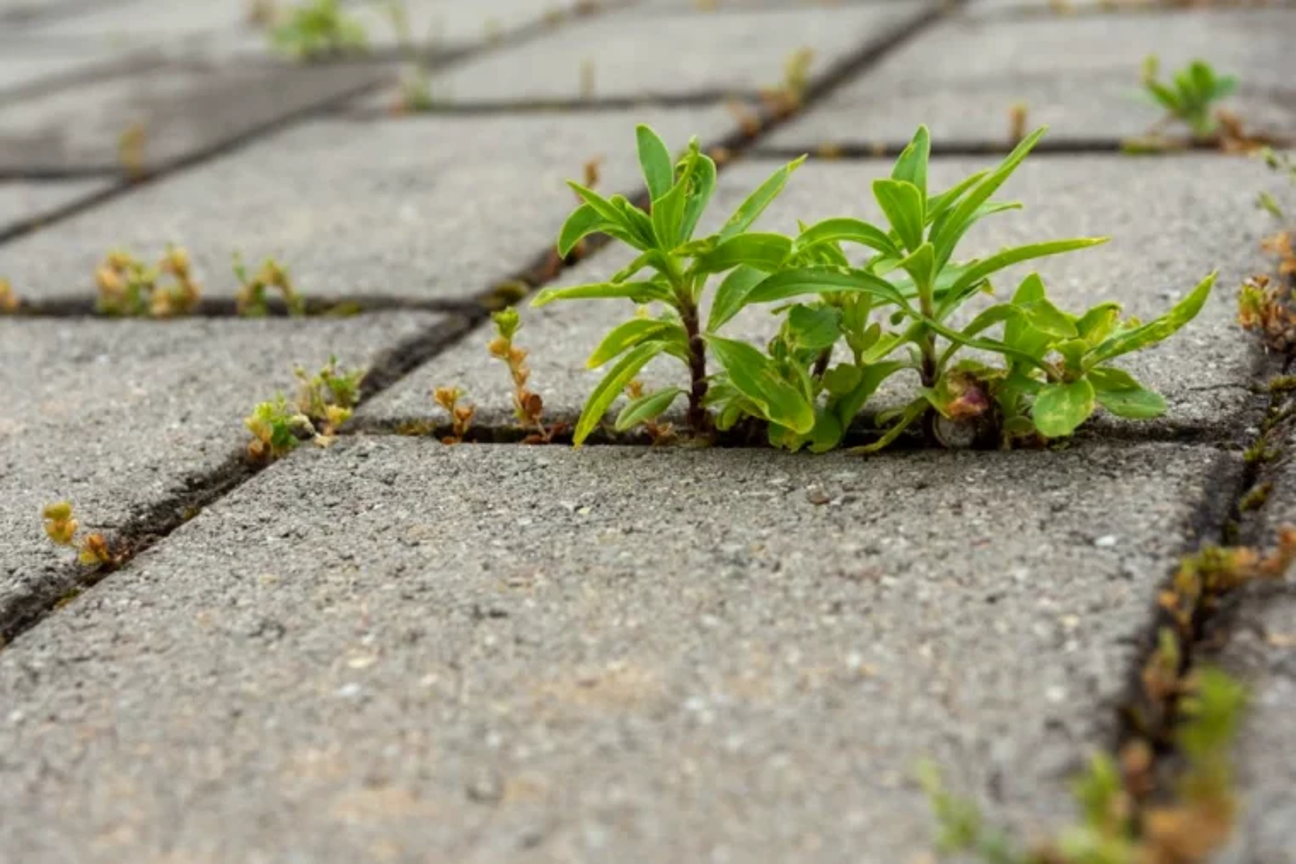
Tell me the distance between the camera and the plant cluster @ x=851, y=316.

52.6 centimeters

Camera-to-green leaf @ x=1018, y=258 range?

50.0 centimeters

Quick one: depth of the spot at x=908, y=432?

54.1 centimeters

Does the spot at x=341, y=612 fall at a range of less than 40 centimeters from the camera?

No

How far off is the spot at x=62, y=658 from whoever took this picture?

48.6 centimeters

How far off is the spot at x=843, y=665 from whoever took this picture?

45.1 centimeters

